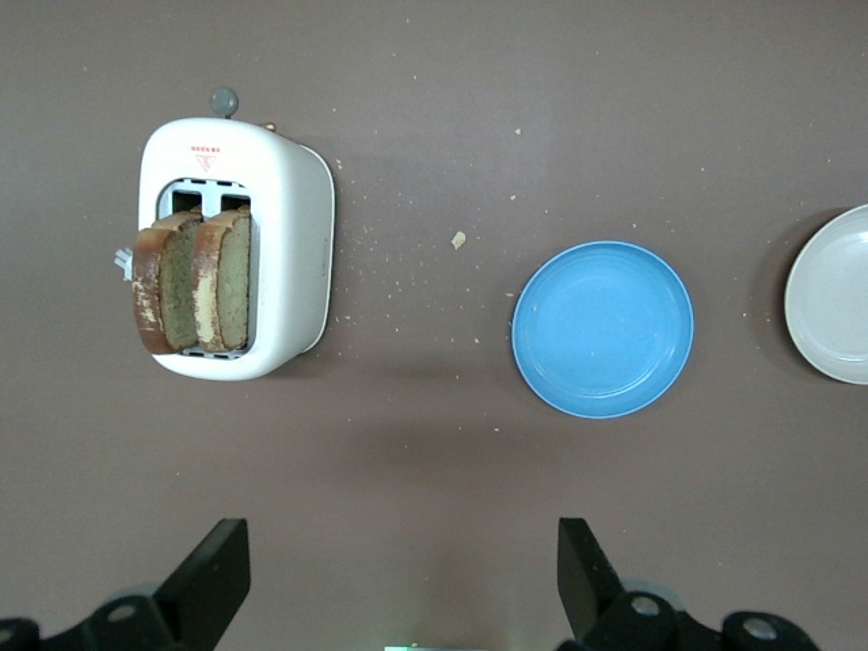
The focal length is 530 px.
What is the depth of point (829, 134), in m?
0.551
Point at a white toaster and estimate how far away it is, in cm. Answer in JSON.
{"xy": [292, 231], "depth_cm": 44.8}
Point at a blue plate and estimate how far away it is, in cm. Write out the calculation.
Pixel: (604, 330)
Edges: (510, 330), (693, 330)
Apparent span = 693 - 510 = 183 px
True span ~ 20.0 cm
Distance = focal length * true span / apparent span = 530 * 20.0 / 183 = 57.9 cm
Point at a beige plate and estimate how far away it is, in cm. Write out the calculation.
Pixel: (830, 290)
Edges: (825, 224), (825, 375)
Apparent span = 375 - 224 = 151 px
True span ~ 16.4 cm
Distance = focal length * true span / apparent span = 530 * 16.4 / 151 = 57.6 cm
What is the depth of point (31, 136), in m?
0.584
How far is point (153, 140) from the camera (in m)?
0.427
